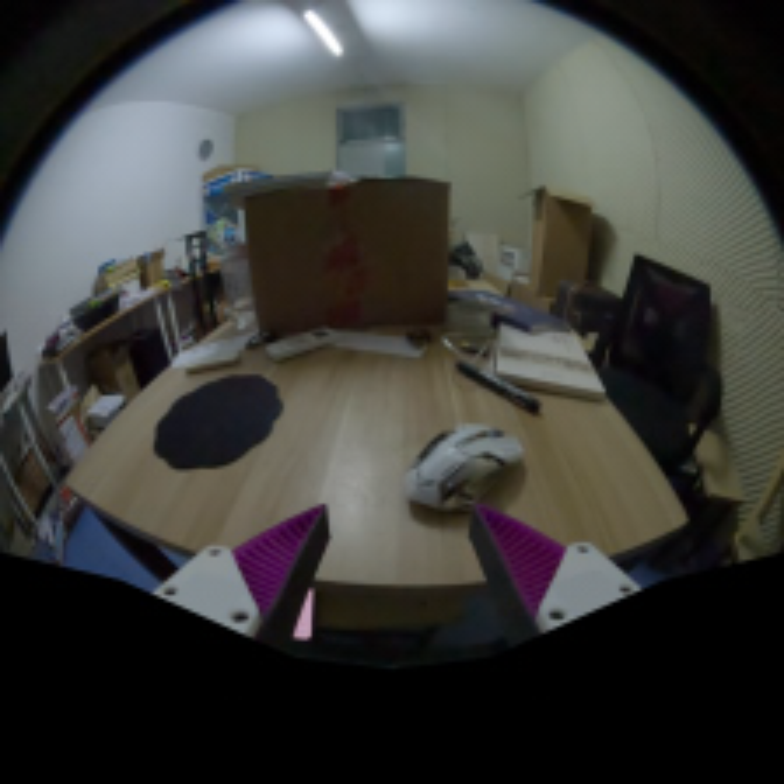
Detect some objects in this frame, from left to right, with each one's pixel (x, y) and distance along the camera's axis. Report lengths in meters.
- brown cardboard box: [152, 267], 1.784 m
- black mouse pad: [215, 425], 0.351 m
- brown cardboard box: [369, 250], 0.553 m
- white computer mouse: [453, 474], 0.234 m
- black pen: [498, 386], 0.394 m
- brown cardboard box: [519, 292], 2.262 m
- open notebook: [547, 362], 0.443 m
- brown cardboard box: [561, 222], 1.606 m

